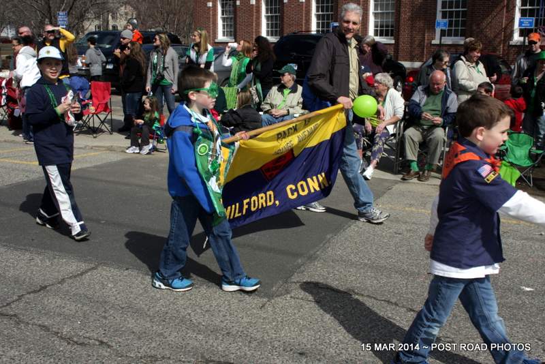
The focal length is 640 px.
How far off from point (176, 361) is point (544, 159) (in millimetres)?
8415

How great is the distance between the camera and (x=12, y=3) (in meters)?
36.9

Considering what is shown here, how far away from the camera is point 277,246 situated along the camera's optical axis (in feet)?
19.9

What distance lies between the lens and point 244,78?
11289mm

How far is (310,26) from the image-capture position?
33156mm

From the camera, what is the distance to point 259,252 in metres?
5.89

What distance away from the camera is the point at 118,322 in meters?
4.39

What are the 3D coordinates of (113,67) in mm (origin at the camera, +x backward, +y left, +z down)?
(-21203, 5271, -3804)

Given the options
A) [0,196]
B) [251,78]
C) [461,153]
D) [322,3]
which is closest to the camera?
[461,153]

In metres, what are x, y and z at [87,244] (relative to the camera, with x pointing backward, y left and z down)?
(-6.09, 1.76, 0.59)

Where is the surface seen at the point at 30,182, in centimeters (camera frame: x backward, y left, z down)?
(-853, 323, 0)

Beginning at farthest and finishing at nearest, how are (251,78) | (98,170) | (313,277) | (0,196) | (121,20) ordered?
(121,20), (251,78), (98,170), (0,196), (313,277)

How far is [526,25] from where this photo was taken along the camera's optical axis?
68.6 ft

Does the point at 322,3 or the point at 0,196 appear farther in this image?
the point at 322,3

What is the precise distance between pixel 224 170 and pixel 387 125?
15.5ft

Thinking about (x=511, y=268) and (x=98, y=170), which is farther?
(x=98, y=170)

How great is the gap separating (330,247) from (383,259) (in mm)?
547

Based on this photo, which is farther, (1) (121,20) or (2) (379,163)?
(1) (121,20)

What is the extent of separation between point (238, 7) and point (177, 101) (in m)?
18.7

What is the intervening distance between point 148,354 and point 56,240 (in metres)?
2.66

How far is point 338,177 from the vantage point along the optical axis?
9195 millimetres

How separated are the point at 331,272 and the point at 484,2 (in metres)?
25.4

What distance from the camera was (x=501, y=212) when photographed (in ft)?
10.7
